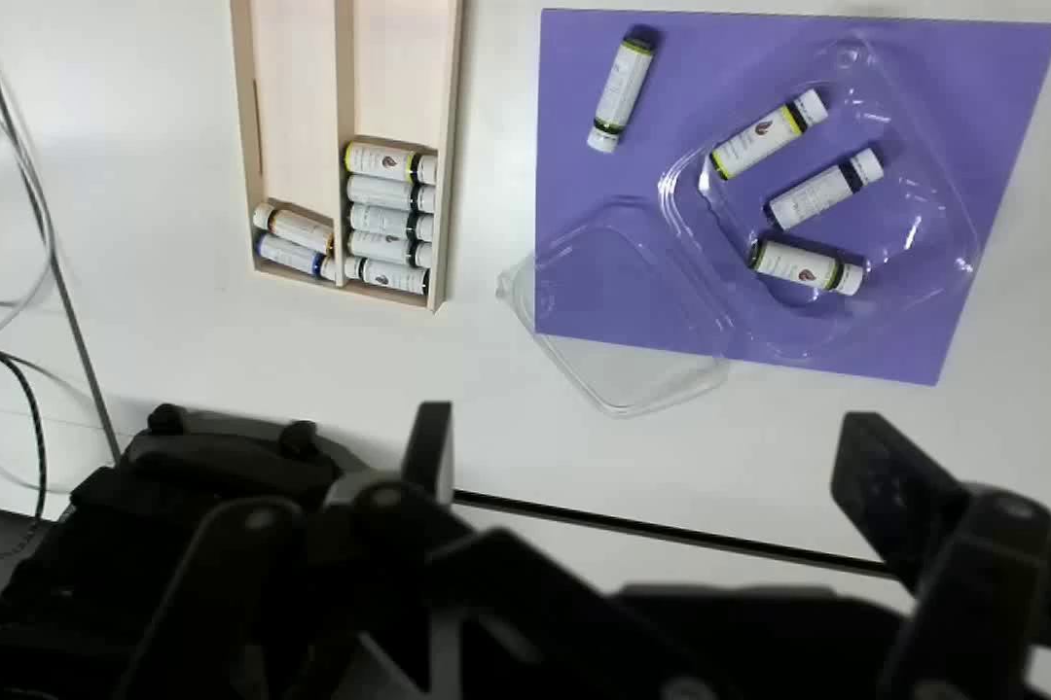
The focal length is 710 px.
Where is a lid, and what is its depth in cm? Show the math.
Position in the image: (627, 311)
Opposite edges: (565, 233), (676, 402)
Size in the image = √((676 - 565)² + (402 - 233)²) = 202 px
Real size ≈ 18.2 cm
Distance from the camera = focal length × real size / size in the image = 710 × 18.2 / 202 = 64.0 cm
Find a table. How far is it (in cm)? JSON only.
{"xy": [180, 334], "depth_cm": 73.9}
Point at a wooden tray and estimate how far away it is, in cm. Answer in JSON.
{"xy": [388, 72], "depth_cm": 55.6}
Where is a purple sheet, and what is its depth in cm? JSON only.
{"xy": [573, 205], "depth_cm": 57.2}
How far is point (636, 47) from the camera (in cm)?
49.1
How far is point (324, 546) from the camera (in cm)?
11.1
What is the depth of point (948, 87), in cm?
47.3
